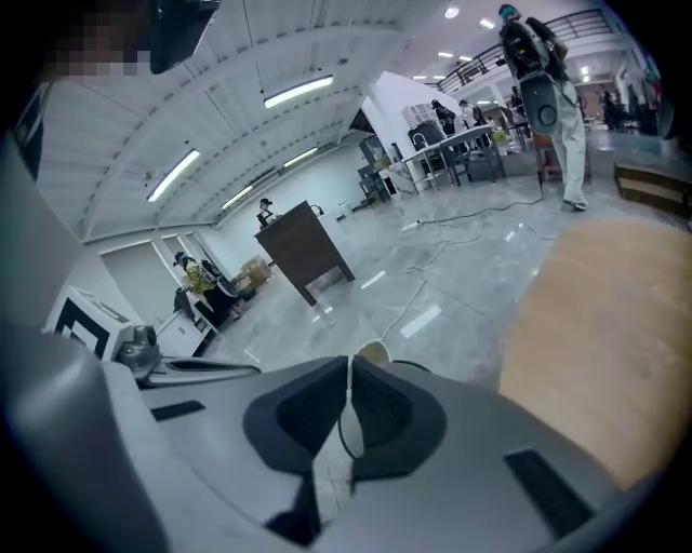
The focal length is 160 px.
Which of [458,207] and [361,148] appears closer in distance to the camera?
[458,207]

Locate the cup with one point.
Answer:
[373,352]

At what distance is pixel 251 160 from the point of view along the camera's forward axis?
323.0 centimetres

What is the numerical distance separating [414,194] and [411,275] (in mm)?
2828

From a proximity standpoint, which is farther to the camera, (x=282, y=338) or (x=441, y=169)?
(x=441, y=169)

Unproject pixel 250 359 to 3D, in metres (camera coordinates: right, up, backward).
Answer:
(-0.884, -0.718, -1.227)

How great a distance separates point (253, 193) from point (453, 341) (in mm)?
6147

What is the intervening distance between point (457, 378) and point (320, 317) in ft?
3.141

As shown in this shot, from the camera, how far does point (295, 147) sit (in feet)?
12.445

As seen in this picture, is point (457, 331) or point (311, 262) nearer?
point (457, 331)

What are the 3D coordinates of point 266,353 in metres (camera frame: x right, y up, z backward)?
(-0.675, -0.611, -1.165)

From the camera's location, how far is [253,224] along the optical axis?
487.2 cm

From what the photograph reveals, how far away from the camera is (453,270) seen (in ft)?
2.780

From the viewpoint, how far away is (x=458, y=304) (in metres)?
0.664

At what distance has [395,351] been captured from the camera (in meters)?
0.656

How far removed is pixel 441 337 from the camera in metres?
0.590

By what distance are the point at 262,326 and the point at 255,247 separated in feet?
14.425

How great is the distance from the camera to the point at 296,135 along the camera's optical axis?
3.330m
